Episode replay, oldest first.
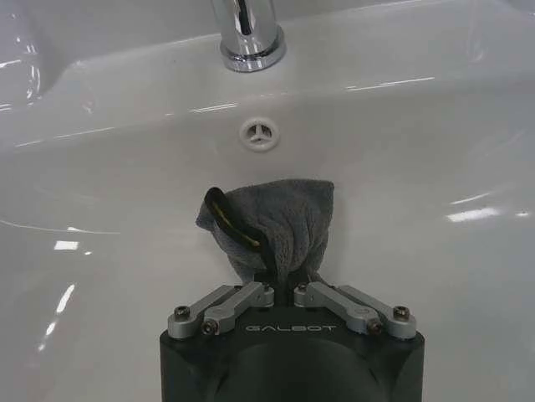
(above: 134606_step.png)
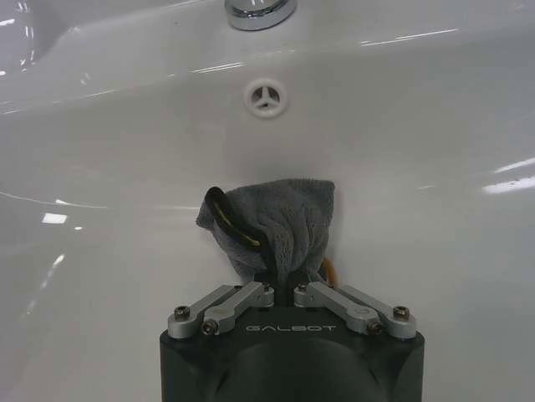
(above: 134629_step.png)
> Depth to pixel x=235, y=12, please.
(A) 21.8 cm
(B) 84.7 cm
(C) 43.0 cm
A
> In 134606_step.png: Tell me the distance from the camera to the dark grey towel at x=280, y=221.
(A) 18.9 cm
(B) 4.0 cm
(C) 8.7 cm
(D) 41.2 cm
A
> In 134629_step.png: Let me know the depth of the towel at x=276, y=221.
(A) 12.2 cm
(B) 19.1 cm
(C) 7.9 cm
B
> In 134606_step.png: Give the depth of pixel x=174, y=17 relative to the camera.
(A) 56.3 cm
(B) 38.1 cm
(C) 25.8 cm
C
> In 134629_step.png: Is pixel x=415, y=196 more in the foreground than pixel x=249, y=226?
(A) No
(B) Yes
A
